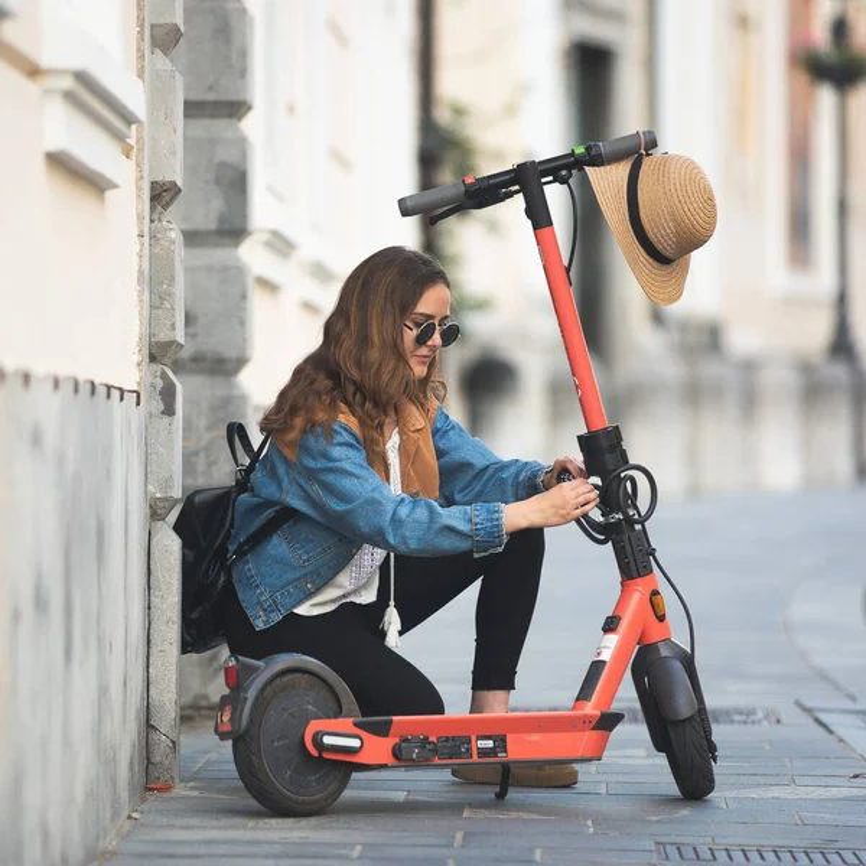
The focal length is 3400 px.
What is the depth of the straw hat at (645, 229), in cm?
768.9
